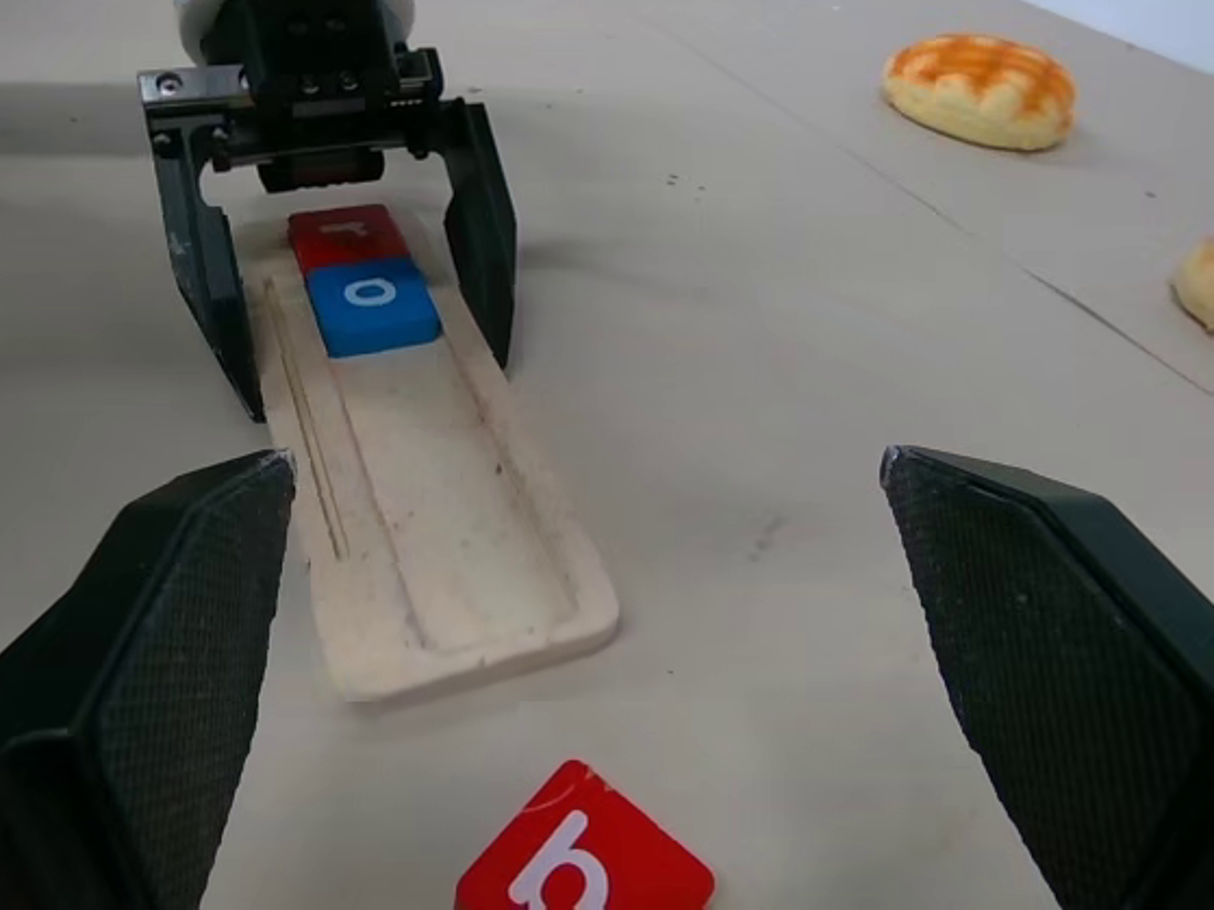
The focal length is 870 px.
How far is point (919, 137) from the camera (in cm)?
42.6
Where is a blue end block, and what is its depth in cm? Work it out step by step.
Location: (372, 307)
Edge pixels: (318, 315), (428, 297)
Size in pixels = √((428 − 318)² + (315 − 297)²) = 111 px
True size ≈ 3.0 cm
Depth = focal length × true size ÷ size in pixels = 870 × 3.0 ÷ 111 = 23.5 cm
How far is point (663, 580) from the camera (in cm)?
19.0
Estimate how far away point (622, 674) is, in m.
0.166
